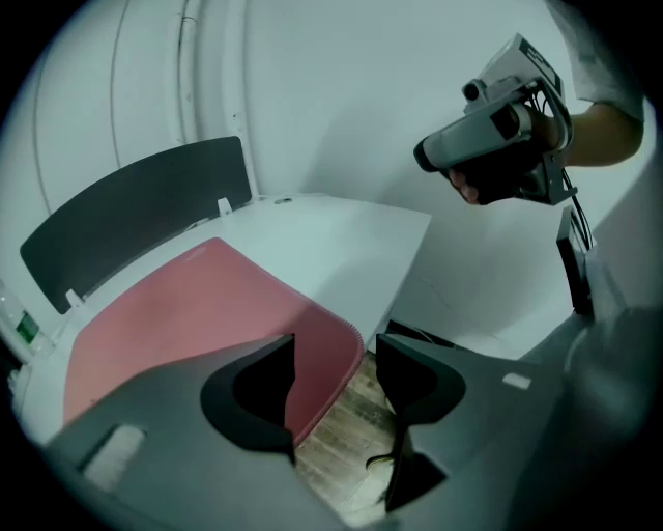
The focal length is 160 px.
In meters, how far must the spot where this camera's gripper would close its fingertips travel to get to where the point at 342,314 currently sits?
0.048

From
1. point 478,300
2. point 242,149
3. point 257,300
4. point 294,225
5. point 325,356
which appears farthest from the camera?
point 478,300

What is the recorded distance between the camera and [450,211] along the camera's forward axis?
0.421 m

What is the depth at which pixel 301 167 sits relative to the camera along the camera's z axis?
0.595m

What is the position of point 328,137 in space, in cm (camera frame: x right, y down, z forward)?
(-1.8, -45.6, 47.8)

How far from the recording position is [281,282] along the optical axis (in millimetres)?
198

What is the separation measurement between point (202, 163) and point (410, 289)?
89.7 cm

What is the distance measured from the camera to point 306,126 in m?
0.486

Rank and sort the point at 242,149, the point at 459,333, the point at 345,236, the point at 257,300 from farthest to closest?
the point at 459,333, the point at 242,149, the point at 345,236, the point at 257,300

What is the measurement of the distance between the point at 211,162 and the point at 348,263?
0.527 m

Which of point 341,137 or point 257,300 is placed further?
point 341,137

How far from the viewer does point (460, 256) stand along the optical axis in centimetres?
46.9

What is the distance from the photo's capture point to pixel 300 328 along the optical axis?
0.145m

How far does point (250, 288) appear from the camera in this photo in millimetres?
188

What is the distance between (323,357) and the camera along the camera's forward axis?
0.122 m

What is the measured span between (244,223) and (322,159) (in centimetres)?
38.4

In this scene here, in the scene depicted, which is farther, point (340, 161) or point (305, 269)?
point (340, 161)

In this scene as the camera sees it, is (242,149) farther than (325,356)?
Yes

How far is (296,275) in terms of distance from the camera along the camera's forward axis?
21.0cm

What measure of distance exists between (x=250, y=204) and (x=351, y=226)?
17.55 inches

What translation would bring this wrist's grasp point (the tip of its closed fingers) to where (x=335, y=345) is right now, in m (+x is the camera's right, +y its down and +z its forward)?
(-0.007, 0.021, 0.020)

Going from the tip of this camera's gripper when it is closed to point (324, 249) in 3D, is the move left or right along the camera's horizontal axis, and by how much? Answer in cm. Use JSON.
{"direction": "left", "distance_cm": 2.3}

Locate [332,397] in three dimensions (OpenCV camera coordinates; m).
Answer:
(-0.001, 0.101, 0.096)

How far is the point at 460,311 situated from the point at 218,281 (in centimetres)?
83.8

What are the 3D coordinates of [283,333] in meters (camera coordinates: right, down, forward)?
(-0.049, 0.068, 0.139)

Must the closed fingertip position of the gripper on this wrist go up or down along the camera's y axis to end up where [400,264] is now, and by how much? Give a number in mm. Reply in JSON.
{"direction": "up", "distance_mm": 50}

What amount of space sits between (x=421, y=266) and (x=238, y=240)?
0.610 m
